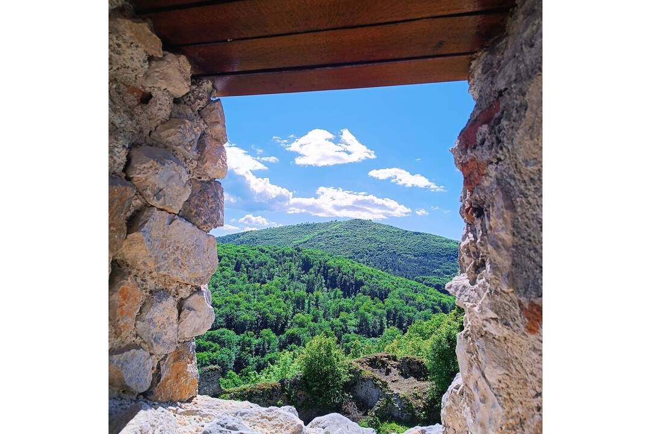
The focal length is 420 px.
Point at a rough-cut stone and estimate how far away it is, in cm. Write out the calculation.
Location: (169, 248)
Edge pixels: (127, 231), (216, 264)
Apparent size = √((216 - 127)² + (264 - 231)²) = 95 px
Actual size ≈ 27.7 cm
Distance from the camera = focal length × actual size / apparent size = 420 × 27.7 / 95 = 122.5 cm
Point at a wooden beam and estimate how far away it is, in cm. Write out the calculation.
Location: (349, 44)
Edge pixels: (179, 52), (503, 26)
Apparent size = √((503 - 179)² + (52 - 26)²) = 325 px
Actual size ≈ 90.9 cm
Distance from the camera = focal length × actual size / apparent size = 420 × 90.9 / 325 = 117.5 cm
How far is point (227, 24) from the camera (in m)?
1.116
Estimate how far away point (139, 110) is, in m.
1.223
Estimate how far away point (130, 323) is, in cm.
114.3
